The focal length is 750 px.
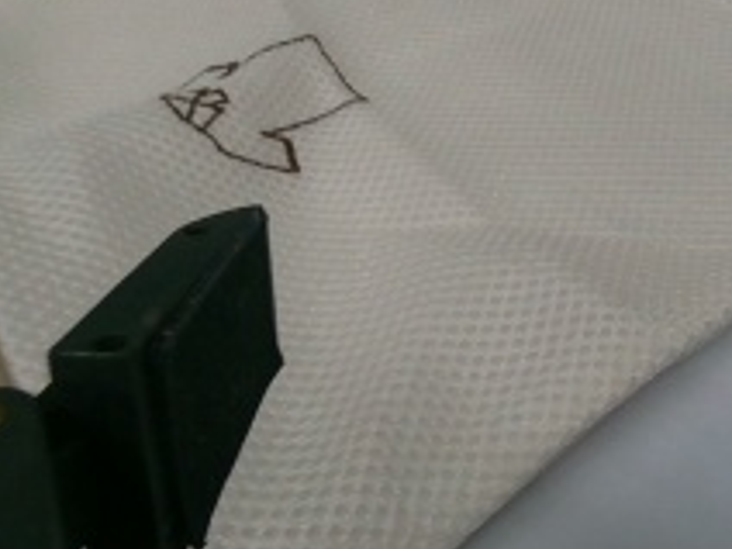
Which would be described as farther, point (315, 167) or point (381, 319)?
point (315, 167)

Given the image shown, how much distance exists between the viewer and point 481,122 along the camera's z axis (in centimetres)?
23.3

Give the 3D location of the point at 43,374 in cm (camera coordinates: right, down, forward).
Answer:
(-6.8, 2.1, 17.3)

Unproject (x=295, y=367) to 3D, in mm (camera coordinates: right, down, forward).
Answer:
(-16, 21, 179)

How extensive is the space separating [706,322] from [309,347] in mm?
93

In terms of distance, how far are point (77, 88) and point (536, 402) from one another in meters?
0.188

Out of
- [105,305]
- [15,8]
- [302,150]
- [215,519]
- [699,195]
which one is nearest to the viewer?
[105,305]

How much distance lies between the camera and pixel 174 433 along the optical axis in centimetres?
7.7

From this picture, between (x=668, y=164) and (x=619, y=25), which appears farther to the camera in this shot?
(x=619, y=25)

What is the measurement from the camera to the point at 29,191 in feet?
0.657

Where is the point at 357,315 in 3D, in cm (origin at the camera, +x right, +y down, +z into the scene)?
(-0.1, 1.0, 18.6)

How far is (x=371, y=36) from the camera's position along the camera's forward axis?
0.268 metres

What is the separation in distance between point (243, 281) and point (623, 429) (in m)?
0.104

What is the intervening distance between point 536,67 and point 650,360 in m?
0.127

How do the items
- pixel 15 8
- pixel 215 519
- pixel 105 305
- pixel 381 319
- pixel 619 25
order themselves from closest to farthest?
pixel 105 305
pixel 215 519
pixel 381 319
pixel 619 25
pixel 15 8

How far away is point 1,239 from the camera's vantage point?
19.3cm

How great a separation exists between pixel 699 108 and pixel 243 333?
18.8 cm

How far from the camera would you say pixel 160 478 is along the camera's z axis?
77 millimetres

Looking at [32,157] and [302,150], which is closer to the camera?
[32,157]

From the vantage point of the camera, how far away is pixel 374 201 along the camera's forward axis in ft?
0.704

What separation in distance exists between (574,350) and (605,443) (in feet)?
0.070

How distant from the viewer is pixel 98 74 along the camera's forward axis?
0.867ft

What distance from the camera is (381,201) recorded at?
8.42 inches
